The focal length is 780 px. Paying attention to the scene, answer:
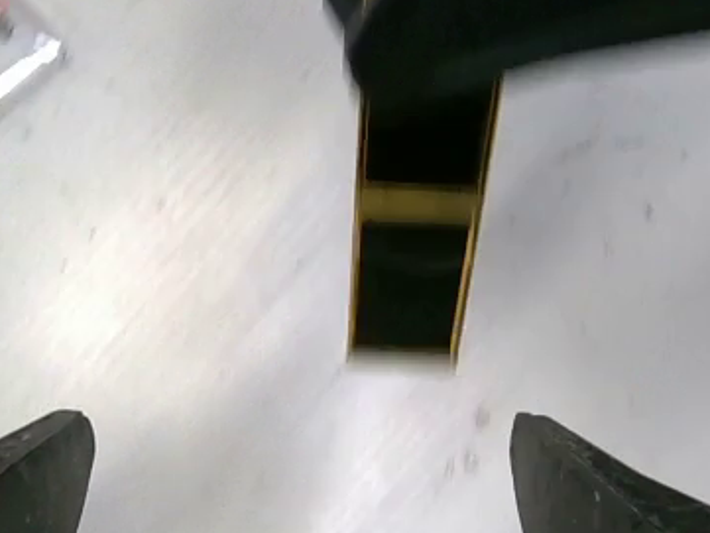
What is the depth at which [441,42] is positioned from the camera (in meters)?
0.111

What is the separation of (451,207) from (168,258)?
14.5 centimetres

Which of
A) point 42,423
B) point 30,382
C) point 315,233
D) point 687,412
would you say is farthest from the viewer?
point 687,412

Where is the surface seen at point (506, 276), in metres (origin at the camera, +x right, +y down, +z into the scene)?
(0.054, 0.004, 0.278)

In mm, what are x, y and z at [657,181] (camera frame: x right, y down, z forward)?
(112, -31, 295)

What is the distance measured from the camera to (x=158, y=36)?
0.863ft

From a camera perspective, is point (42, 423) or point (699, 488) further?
point (699, 488)

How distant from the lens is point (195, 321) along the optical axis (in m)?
0.253

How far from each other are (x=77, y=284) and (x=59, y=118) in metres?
0.054

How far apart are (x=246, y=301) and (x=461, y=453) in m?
0.091

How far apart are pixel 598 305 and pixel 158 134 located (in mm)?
166

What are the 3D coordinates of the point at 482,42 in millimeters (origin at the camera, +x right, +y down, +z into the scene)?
(18, -31, 111)

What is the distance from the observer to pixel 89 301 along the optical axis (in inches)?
9.72

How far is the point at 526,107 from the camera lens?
28.7 centimetres

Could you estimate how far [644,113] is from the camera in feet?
0.975

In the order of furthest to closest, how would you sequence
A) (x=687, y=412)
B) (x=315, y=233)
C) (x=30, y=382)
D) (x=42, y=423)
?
(x=687, y=412)
(x=315, y=233)
(x=30, y=382)
(x=42, y=423)

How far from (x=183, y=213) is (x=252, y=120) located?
0.129ft

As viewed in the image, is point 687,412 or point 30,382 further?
point 687,412

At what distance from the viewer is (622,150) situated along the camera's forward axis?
11.56 inches

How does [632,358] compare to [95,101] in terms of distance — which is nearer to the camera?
[95,101]

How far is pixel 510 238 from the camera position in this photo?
0.280 metres

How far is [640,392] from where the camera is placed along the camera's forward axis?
28.3 centimetres

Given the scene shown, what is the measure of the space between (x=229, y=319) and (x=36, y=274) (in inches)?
2.49
